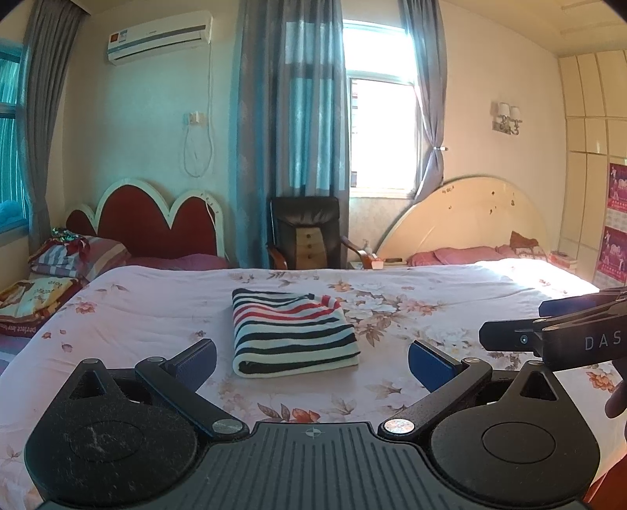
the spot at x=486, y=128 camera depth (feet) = 6.8
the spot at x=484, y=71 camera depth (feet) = 6.2
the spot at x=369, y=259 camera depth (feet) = 5.9
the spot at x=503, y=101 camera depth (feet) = 6.5
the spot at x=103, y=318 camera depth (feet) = 1.9
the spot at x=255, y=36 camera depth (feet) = 5.2
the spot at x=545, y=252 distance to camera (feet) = 7.9
